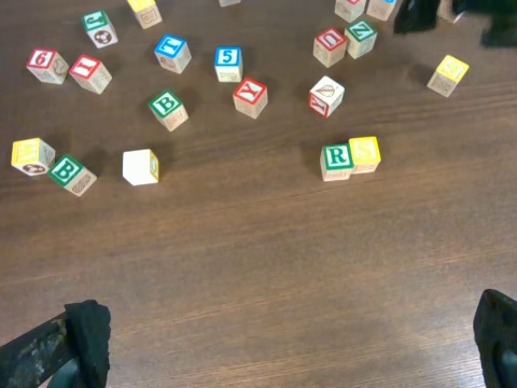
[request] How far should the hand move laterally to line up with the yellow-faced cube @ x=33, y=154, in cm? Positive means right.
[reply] -27.5
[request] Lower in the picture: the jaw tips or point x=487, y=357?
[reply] point x=487, y=357
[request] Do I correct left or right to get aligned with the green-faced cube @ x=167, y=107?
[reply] left
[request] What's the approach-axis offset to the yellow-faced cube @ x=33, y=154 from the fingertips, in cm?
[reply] 29.3
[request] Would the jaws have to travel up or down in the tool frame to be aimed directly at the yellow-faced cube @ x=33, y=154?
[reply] down
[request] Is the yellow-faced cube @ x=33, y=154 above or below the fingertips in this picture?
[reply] above
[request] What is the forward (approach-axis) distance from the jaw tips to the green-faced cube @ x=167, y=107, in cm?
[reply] 33.5
